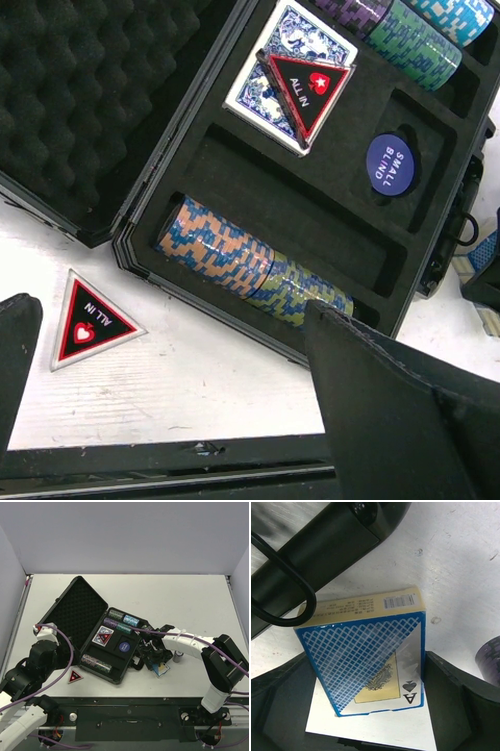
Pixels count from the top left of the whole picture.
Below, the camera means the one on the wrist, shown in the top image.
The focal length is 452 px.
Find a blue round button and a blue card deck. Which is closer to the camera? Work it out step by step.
Blue round button: at (389, 165), depth ≈ 34.8 cm
Blue card deck: at (288, 46), depth ≈ 30.0 cm
Comparison: 30.0 < 34.8
Closer to the camera: blue card deck
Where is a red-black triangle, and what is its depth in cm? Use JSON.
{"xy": [306, 85], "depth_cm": 29.3}
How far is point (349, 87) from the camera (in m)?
0.32
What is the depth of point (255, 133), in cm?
29.7
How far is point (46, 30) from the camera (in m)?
0.21
